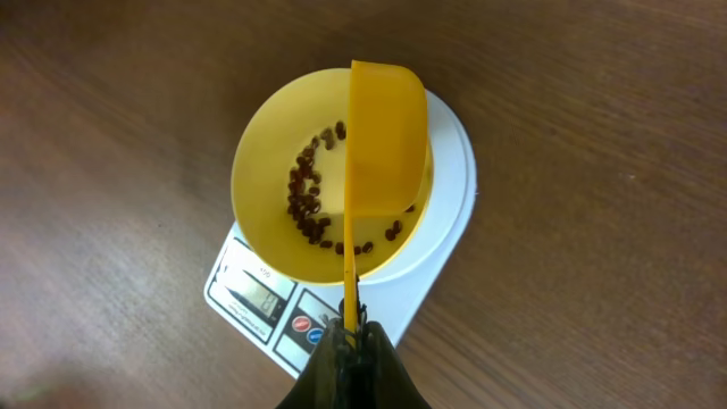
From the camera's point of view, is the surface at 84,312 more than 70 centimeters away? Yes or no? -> No
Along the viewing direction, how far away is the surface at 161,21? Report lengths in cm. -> 37.8 centimeters or so.
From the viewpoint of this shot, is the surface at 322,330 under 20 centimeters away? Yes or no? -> No
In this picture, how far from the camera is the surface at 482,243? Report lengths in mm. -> The surface at 482,243 sits about 250 millimeters away.
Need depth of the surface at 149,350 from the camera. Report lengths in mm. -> Approximately 327 millimeters.
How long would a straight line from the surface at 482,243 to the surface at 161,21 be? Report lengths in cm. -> Straight line: 38.2 centimeters.
